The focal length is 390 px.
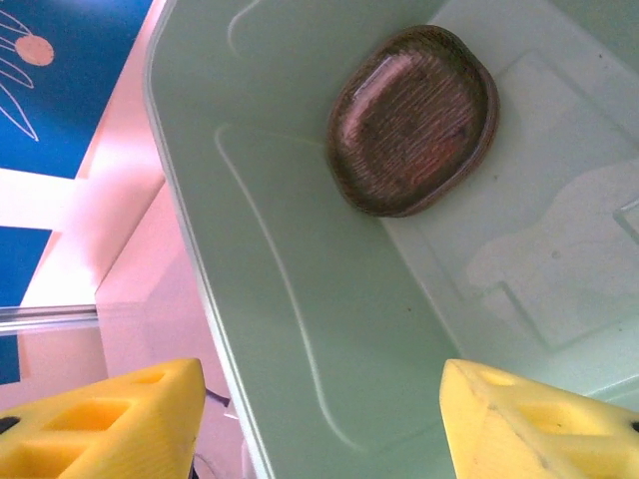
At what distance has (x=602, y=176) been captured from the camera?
25.1 cm

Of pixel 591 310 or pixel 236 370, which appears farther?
pixel 591 310

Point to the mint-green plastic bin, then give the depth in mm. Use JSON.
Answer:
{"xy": [260, 299], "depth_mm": 223}

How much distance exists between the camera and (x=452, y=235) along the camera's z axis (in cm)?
31.7

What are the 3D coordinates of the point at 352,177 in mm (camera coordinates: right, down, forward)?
(32, -57, 359)

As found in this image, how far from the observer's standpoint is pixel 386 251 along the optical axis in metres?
0.338

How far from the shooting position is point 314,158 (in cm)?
36.1

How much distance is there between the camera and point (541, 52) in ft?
0.918

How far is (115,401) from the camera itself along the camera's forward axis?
72 millimetres

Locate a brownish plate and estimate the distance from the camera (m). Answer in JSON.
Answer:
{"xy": [414, 120], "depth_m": 0.332}

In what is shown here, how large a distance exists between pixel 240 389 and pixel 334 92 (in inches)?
11.04

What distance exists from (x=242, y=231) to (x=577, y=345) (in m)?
0.231

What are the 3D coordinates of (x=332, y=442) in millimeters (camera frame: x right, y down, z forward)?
(8, 101, 195)

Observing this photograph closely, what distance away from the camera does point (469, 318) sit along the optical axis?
0.303 metres

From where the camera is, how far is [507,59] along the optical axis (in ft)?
0.970

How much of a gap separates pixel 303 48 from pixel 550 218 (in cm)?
23.0

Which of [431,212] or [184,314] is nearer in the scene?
[431,212]

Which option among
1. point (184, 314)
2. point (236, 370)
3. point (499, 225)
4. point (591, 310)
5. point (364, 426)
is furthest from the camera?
point (184, 314)

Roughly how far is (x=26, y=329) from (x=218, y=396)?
54.1 centimetres
